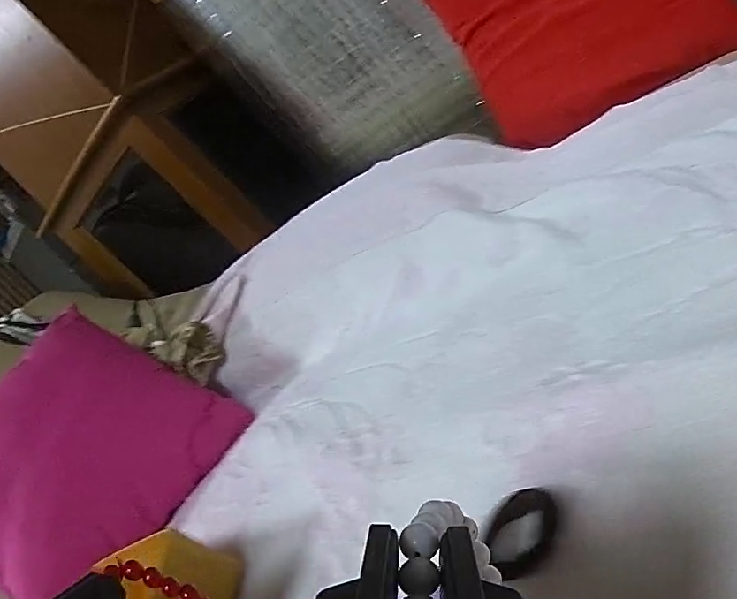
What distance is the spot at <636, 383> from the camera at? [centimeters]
The depth is 23.0cm.
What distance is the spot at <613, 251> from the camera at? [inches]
The camera is 13.1in from the spot at <613, 251>.
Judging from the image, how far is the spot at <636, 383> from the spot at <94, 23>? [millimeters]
I get 1107mm.
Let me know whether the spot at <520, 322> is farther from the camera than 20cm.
yes
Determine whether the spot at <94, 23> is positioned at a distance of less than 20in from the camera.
no
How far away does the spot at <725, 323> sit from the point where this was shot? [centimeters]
The spot at <725, 323> sits about 21.8cm away.
